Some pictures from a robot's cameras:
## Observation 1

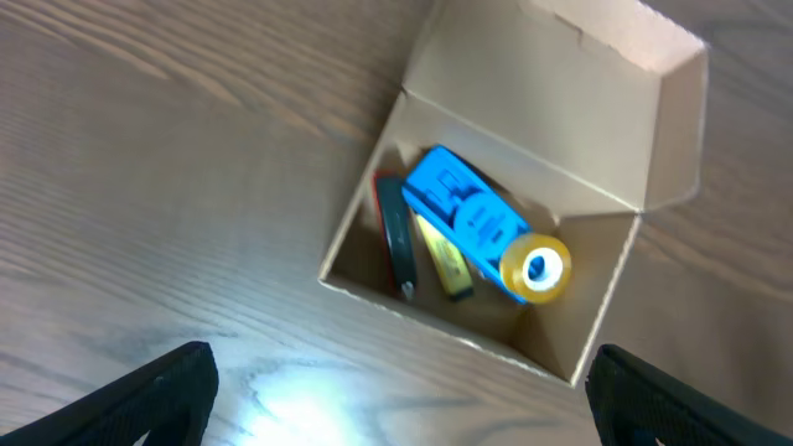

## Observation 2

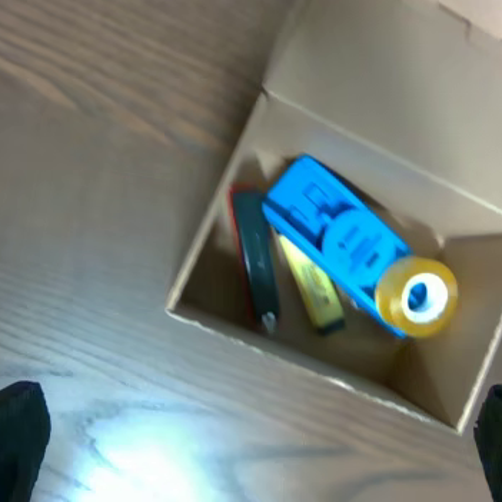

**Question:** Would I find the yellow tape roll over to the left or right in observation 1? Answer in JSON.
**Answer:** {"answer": "right"}

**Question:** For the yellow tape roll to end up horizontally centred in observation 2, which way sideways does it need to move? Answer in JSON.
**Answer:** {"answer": "left"}

